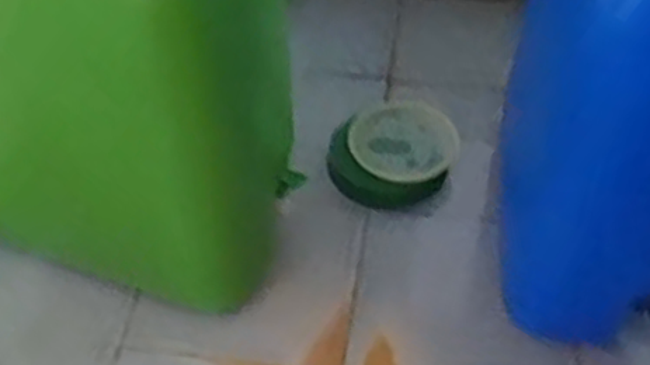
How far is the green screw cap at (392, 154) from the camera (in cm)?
91.7
